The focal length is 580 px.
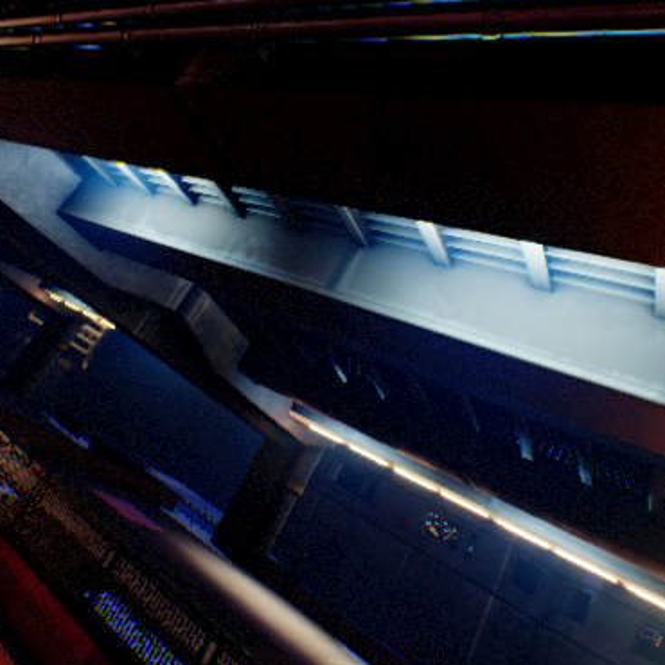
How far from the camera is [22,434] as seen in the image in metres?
26.6

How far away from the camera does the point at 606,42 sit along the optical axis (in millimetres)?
4449

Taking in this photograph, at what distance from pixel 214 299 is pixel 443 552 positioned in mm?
25093

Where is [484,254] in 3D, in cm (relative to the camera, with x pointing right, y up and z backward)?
(257, 142, -1000)

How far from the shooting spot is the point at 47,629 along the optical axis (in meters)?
9.92

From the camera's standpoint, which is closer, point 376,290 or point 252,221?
point 376,290

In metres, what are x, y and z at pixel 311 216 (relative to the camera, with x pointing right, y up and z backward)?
(-0.46, 2.52, -11.95)

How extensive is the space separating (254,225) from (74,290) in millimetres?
9853

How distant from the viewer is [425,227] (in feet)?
31.6

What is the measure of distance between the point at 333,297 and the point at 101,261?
35.3 feet

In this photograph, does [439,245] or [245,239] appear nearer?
[439,245]

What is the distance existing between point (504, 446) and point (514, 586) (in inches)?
877

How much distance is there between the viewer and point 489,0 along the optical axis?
5.20 metres

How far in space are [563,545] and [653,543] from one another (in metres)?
6.06

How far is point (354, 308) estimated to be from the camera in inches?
438

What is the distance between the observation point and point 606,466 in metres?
17.7

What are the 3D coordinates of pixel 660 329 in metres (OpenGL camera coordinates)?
(4.69, 0.13, -8.77)

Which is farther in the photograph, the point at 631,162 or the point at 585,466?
the point at 585,466

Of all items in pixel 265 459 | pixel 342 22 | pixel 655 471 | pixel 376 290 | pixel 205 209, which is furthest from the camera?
pixel 265 459

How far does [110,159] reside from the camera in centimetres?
1041

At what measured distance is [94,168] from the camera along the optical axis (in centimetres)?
1542

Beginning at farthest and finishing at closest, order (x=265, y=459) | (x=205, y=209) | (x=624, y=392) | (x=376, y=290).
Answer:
(x=265, y=459) > (x=205, y=209) > (x=376, y=290) > (x=624, y=392)

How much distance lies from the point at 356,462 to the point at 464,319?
35996 mm
